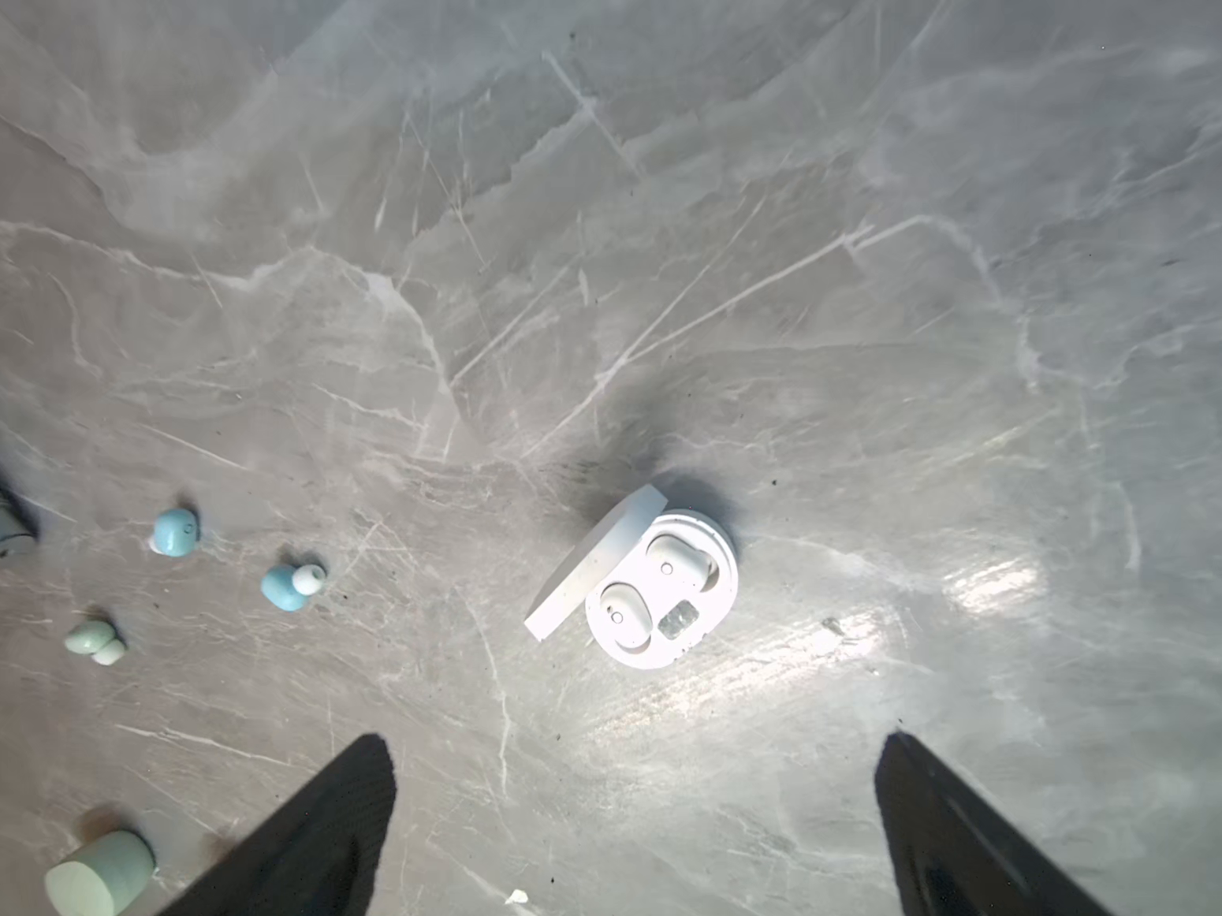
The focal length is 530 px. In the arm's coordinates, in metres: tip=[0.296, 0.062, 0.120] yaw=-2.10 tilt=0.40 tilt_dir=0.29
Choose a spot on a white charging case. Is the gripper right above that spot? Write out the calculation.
White charging case: at (659, 598)
Spot straight below the gripper: (700, 576)
Offset right in the image ≈ -0.014 m
Offset up in the image ≈ -0.010 m
Image right, in the arm's axes = (cos(yaw), sin(yaw)) = (cos(-2.10), sin(-2.10)) = (-0.505, -0.863)
Image up, in the arm's axes = (-sin(yaw), cos(yaw)) = (0.863, -0.505)
Move = offset right * image right + offset up * image up = -0.014 * (-0.505, -0.863) + (-0.010) * (0.863, -0.505) = (-0.002, 0.017) m
Target = tip + move = (0.296, 0.062) + (-0.002, 0.017) = (0.294, 0.079) m
Length of the move = sqrt((-0.002)^2 + 0.017^2) = 0.017 m
Lined up (within 0.02 m)? 0.017 < 0.02, so yes
